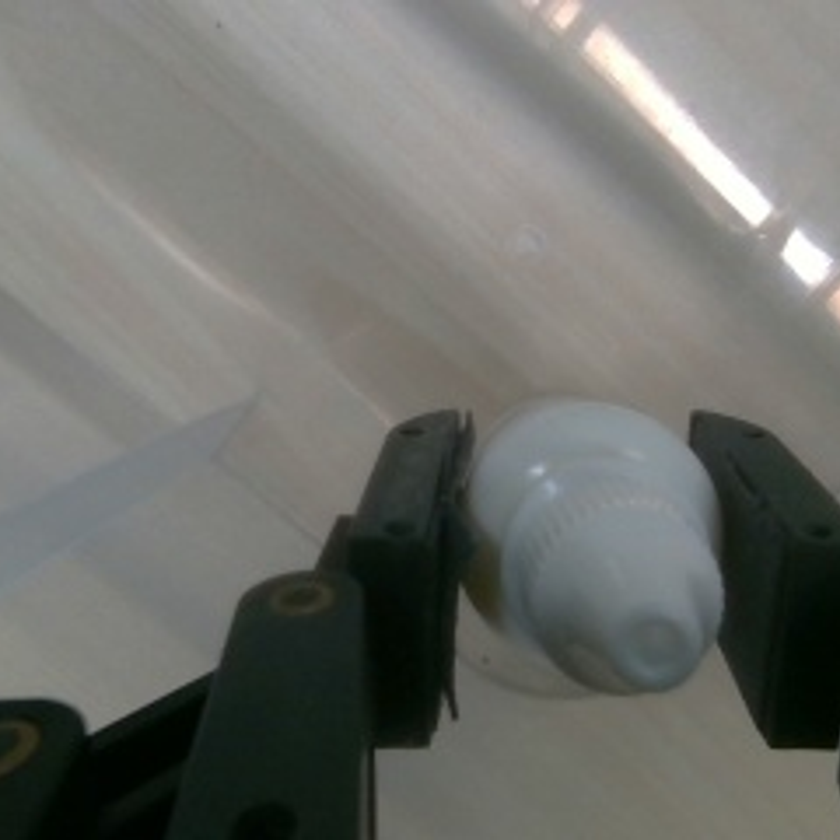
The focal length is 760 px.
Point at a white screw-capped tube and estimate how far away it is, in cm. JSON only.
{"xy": [593, 565], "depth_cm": 7.1}
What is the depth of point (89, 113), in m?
0.130
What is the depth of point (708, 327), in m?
0.136
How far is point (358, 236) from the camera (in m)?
0.134
